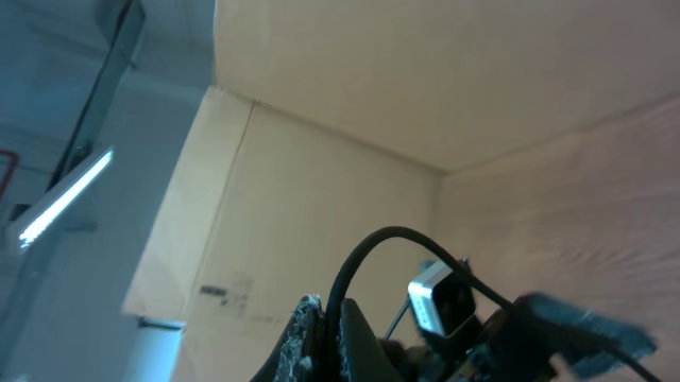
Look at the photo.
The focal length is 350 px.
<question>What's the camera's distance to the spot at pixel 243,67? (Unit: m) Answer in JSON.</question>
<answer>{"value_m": 0.806}</answer>
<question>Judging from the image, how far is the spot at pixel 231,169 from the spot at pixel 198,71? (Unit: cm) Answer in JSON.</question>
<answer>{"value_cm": 347.1}</answer>
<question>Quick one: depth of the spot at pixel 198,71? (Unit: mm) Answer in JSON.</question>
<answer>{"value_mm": 3953}</answer>
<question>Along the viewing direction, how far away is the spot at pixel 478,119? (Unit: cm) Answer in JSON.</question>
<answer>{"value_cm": 75.2}</answer>
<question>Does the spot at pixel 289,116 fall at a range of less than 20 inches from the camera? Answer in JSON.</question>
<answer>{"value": false}</answer>
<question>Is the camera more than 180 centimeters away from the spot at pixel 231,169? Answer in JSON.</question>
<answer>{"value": false}</answer>
